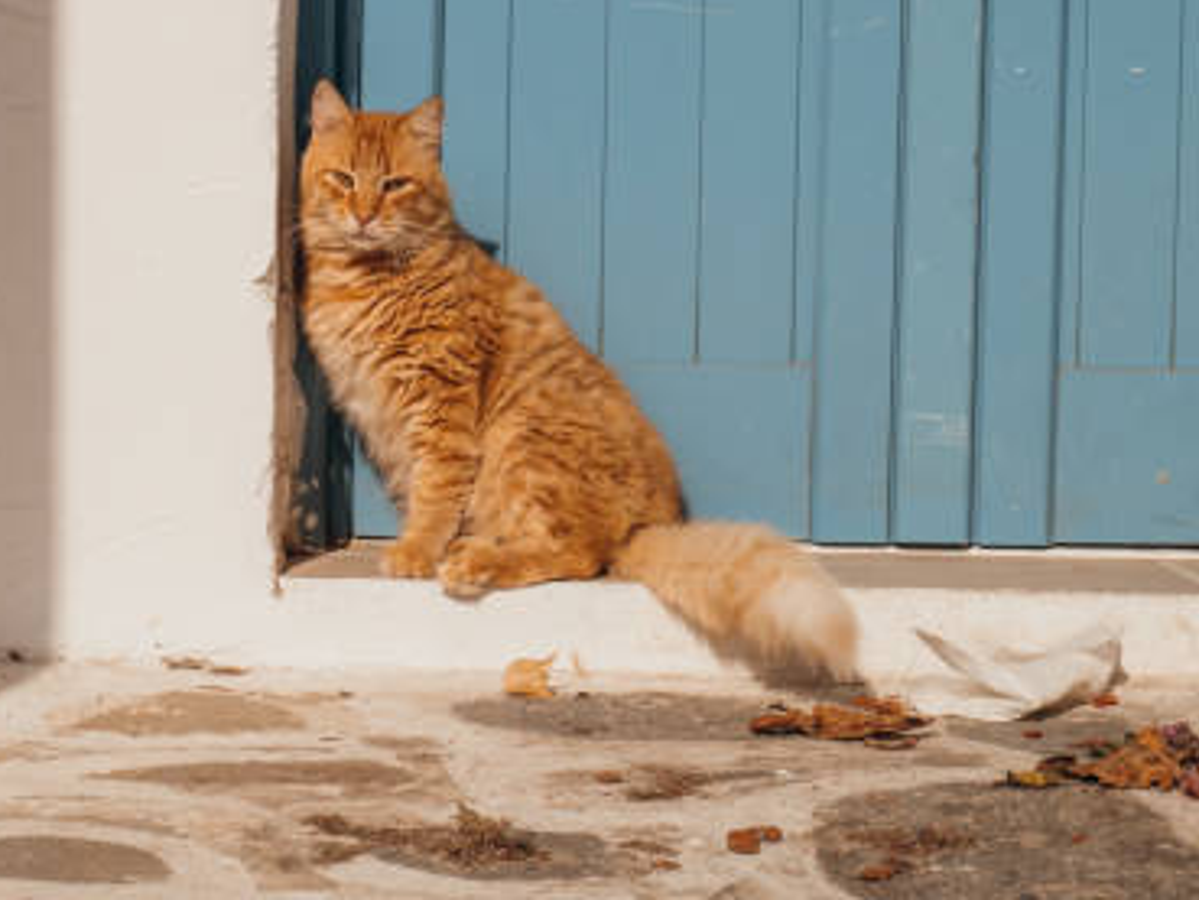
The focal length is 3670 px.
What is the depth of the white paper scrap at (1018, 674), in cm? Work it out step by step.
Opposite edges: (917, 681), (1121, 684)
Actual span ≈ 32.2 cm
Span in the image = sqrt((1121 - 917)^2 + (684 - 681)^2) = 204 px
Distance = focal length * actual span / span in the image = 3670 * 32.2 / 204 = 579.3 cm
